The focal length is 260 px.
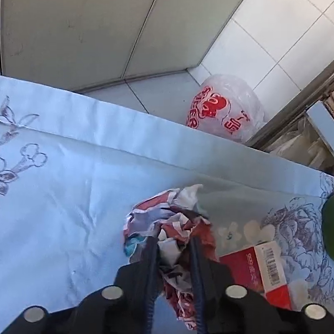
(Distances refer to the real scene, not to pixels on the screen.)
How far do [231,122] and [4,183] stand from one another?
0.720 metres

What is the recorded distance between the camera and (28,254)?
136 mm

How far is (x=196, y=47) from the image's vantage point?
90.6 cm

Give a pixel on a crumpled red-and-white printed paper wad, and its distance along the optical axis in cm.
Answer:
[172, 217], 13.7 cm

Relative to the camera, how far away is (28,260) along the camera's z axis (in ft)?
0.441

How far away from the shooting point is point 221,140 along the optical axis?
226 mm

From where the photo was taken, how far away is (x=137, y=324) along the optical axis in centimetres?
6.6

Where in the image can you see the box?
(264,267)

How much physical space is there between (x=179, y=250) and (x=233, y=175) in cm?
11.7

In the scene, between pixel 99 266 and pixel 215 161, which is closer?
pixel 99 266

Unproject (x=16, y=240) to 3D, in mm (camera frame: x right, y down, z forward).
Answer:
(-95, 45, 137)

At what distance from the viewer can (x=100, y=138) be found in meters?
0.186

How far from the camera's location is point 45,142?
169 mm

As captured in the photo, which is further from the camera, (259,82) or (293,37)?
(259,82)

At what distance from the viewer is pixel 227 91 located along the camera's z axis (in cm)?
81.6

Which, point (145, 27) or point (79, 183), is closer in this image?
point (79, 183)

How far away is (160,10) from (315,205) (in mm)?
644

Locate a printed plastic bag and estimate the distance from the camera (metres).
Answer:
(227, 104), 0.783 metres

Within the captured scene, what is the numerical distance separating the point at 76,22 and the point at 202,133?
497 mm

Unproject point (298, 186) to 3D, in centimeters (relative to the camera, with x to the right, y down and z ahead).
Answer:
(14.1, 2.0, 25.0)
